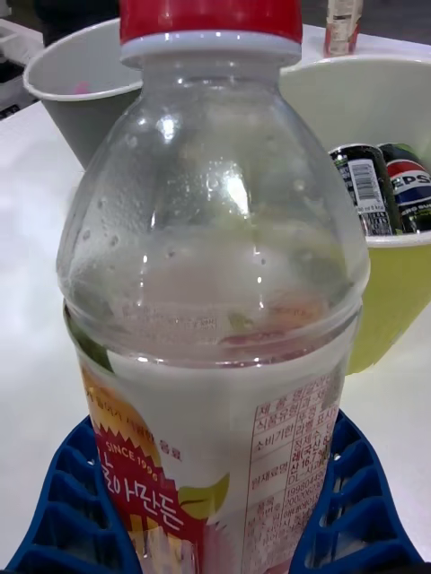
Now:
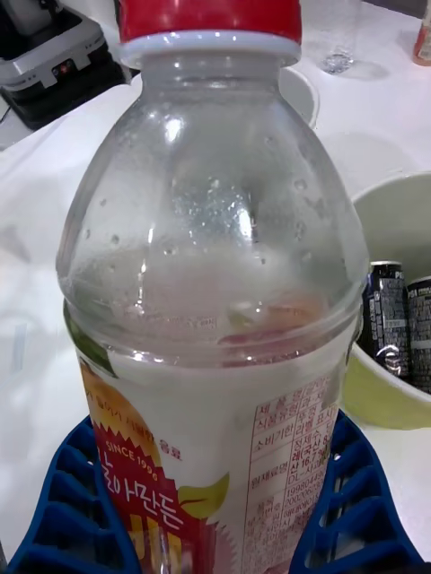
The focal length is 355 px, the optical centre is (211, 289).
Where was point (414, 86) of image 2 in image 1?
hidden
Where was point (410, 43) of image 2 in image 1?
[319, 46]
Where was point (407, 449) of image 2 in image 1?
[358, 393]
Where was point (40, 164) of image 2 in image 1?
out of view
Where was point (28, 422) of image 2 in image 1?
out of view
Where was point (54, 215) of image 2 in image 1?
out of view
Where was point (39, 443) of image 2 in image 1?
out of view
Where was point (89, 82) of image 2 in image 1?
hidden
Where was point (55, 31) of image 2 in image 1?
out of view
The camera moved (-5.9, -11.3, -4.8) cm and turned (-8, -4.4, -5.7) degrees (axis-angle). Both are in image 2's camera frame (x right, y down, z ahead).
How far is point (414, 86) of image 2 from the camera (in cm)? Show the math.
Same point in image 1: hidden, so can't triangulate
Depth ~ 68.5 cm
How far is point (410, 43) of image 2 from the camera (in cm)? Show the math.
Same point in image 1: (319, 46)
Lens distortion: too large to triangulate
Depth ~ 75.9 cm
